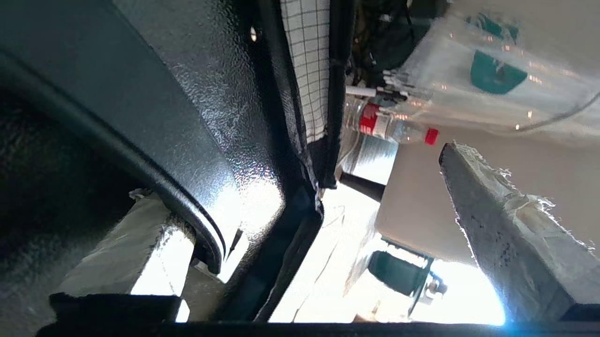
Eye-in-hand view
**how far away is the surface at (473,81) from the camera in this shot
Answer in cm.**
roughly 40.3 cm

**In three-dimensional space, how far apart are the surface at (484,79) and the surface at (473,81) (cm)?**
roughly 1.3 cm

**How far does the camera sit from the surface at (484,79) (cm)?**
roughly 39.8 cm

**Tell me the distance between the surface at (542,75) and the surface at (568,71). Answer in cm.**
roughly 2.7 cm

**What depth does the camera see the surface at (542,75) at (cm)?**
roughly 37.1 cm

